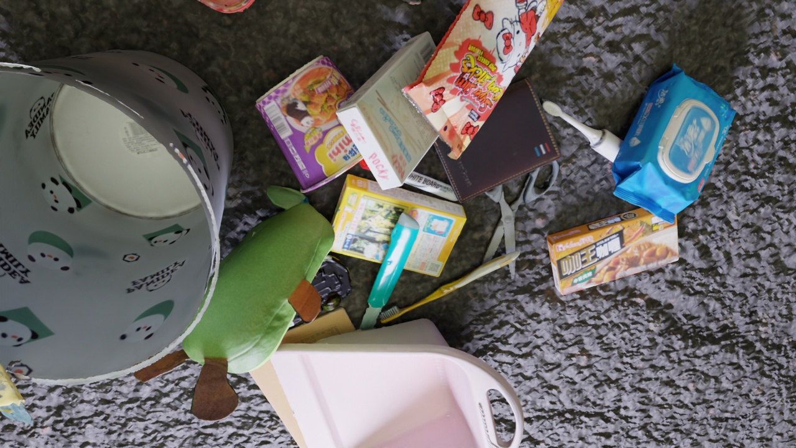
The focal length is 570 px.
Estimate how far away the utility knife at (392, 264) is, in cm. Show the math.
Edges: (412, 217), (363, 330)
Real size across the view: about 14.2 cm
Size in pixels = sqrt((412 - 363)^2 + (330 - 217)^2) = 123 px
Depth = focal length * real size / size in pixels = 570 * 14.2 / 123 = 65.8 cm
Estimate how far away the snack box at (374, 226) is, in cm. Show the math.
Edges: (335, 211), (455, 244)
Real size across the view: about 14.0 cm
Size in pixels = sqrt((455 - 335)^2 + (244 - 211)^2) = 124 px
Depth = focal length * real size / size in pixels = 570 * 14.0 / 124 = 64.4 cm
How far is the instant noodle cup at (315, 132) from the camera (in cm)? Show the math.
Edges: (291, 74), (344, 172)
Real size across the view: about 10.9 cm
Size in pixels = sqrt((344 - 291)^2 + (172 - 74)^2) = 111 px
Depth = focal length * real size / size in pixels = 570 * 10.9 / 111 = 56.0 cm
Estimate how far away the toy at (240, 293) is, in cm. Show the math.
Edges: (328, 221), (191, 413)
Real size across the view: about 23.7 cm
Size in pixels = sqrt((328 - 191)^2 + (413 - 221)^2) = 236 px
Depth = focal length * real size / size in pixels = 570 * 23.7 / 236 = 57.2 cm
